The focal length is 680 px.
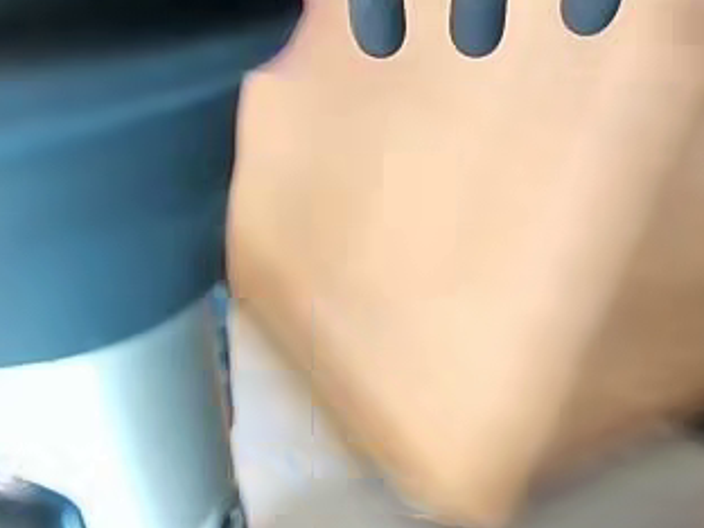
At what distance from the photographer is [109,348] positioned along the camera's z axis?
0.079 meters

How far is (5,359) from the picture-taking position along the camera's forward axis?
7.7 centimetres

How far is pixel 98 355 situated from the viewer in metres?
0.079

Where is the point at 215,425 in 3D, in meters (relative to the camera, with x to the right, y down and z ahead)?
(-0.017, 0.021, 0.094)

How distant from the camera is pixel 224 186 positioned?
7.8 centimetres

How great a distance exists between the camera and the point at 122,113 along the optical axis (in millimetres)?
61

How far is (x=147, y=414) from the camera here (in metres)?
0.085

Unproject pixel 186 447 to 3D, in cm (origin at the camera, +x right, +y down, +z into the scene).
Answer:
(-2.0, 2.3, 9.1)

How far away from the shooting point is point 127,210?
0.070m

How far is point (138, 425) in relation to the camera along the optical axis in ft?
0.279

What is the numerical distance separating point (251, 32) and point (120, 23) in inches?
0.44

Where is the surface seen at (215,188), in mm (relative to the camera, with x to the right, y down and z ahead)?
(-15, -8, 76)

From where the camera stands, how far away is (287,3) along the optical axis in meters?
0.065
